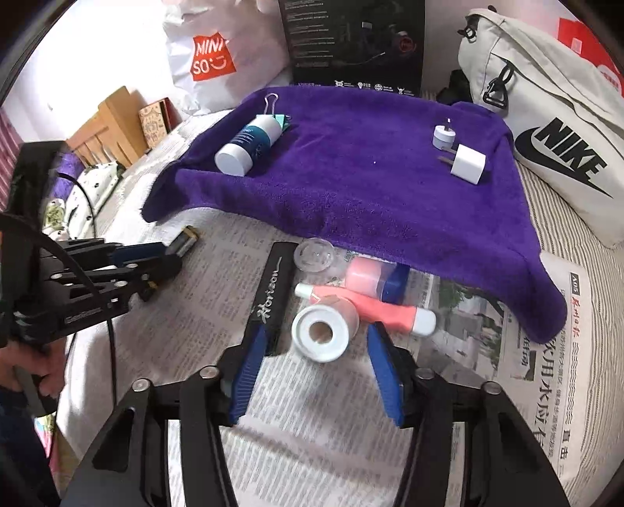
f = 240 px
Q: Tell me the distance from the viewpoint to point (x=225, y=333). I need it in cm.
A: 14.9 cm
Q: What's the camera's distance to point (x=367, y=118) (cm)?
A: 25.1 cm
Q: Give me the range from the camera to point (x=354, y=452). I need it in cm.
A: 10.1 cm
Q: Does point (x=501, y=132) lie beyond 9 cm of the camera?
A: yes
